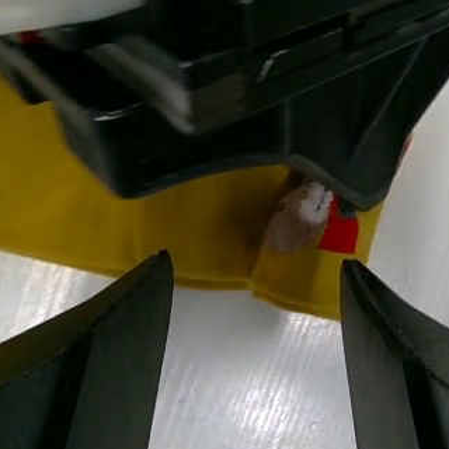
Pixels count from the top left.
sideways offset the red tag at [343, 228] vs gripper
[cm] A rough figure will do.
Right: 3 centimeters
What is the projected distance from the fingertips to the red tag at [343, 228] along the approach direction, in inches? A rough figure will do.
1 inch
